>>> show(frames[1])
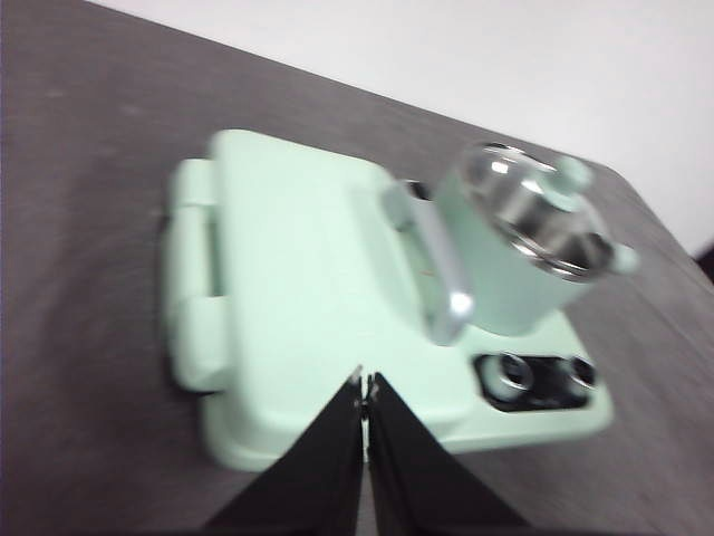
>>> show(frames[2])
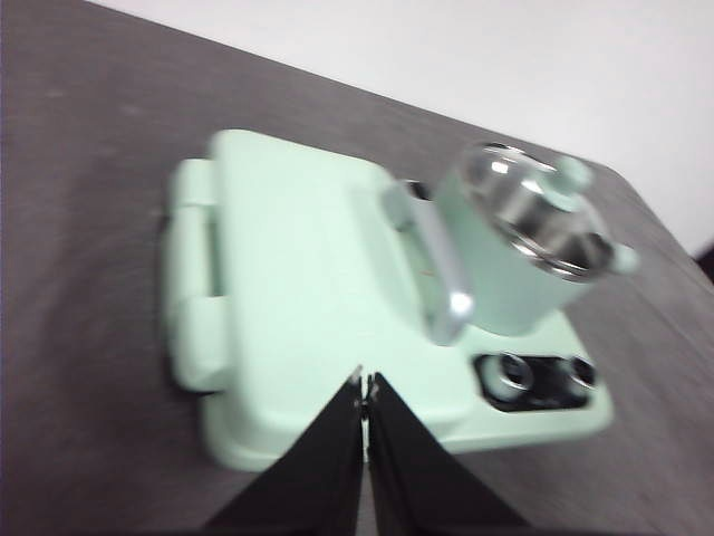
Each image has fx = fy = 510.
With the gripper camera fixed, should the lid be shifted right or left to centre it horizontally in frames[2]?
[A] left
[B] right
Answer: A
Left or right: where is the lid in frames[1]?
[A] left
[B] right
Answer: B
